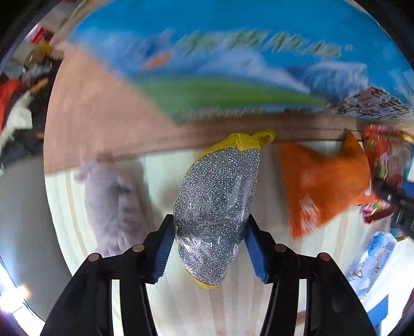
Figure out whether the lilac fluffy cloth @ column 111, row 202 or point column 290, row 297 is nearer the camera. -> point column 290, row 297
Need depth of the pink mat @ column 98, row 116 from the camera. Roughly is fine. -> ~14 cm
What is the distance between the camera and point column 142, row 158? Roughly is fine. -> ~13 cm
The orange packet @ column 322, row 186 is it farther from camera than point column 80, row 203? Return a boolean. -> false
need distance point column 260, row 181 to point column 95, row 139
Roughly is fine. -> ~17 cm
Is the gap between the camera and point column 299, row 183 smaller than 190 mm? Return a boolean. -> true
